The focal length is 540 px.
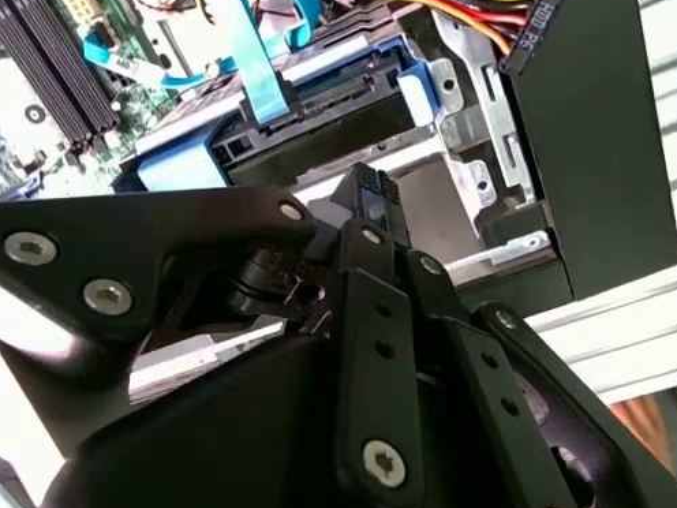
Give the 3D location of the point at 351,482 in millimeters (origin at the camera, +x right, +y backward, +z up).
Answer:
(1, -62, -26)

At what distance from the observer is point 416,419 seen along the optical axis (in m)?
0.076

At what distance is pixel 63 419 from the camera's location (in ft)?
0.217

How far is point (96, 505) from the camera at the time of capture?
0.174ft

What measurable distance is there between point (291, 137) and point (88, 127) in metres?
0.189

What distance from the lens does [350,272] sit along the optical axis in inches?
3.95

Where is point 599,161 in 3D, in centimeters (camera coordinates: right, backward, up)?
(7.7, -15.9, 2.7)

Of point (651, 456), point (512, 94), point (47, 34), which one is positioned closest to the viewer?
point (651, 456)

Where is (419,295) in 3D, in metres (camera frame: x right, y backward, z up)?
(0.017, -0.117, -0.009)

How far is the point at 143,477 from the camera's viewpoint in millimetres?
58

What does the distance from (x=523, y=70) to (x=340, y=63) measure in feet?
0.201

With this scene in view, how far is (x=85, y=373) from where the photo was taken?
6.9 cm

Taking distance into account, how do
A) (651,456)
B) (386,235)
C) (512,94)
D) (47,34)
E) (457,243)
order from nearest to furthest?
(651,456) < (386,235) < (512,94) < (457,243) < (47,34)

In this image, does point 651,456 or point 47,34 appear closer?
point 651,456

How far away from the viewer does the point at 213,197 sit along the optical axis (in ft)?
0.342

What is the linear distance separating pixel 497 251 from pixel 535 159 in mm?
36

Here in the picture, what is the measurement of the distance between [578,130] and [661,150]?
26 millimetres

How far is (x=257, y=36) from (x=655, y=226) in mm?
133

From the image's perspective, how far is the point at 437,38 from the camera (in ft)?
0.529

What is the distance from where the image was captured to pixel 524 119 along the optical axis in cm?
15.3

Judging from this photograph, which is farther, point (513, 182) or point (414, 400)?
point (513, 182)

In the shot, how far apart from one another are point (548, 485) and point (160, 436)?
0.173 feet

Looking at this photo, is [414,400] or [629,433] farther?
[629,433]
